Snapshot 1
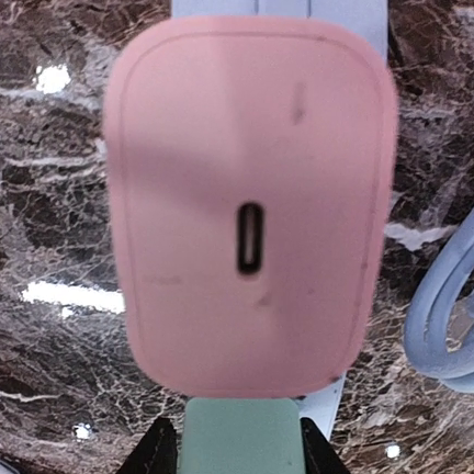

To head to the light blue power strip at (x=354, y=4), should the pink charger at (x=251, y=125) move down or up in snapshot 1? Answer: Up.
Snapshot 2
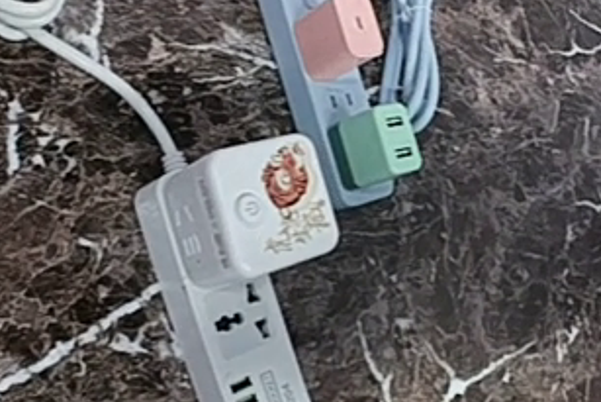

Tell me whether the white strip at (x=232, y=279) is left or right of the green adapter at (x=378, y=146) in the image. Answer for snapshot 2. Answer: Left.
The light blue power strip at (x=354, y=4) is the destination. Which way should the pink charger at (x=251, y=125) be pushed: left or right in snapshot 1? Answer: Right.
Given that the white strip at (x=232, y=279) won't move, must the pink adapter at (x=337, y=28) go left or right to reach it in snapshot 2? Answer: Left.
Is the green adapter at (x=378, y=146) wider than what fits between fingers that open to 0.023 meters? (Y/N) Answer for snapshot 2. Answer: Y.
